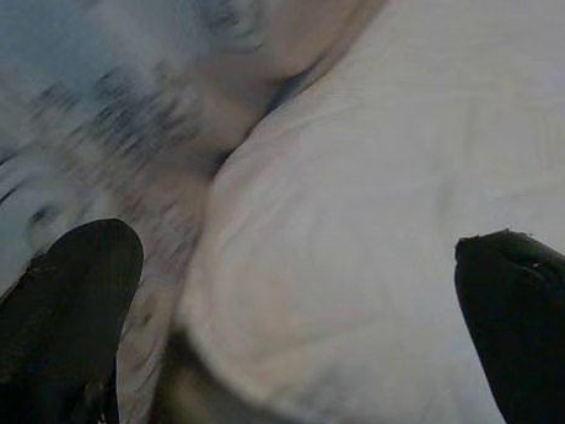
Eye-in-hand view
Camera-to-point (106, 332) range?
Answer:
8.3 cm
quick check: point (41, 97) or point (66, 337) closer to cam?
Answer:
Point (66, 337)
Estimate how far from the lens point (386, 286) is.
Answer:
32.9 cm
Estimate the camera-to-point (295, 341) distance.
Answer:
31.6 cm
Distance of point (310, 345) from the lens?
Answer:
31.5 cm
